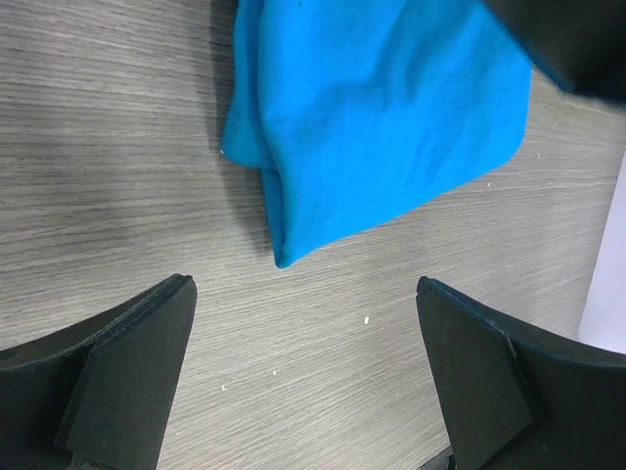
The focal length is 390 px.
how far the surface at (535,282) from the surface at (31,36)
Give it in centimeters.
51.4 cm.
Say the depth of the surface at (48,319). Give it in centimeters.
15.8 cm.
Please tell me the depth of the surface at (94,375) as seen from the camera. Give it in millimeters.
80 mm.
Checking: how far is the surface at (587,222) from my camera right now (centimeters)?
53.1 cm.
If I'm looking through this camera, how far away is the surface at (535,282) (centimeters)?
46.7 cm.
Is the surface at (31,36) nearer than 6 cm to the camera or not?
No.
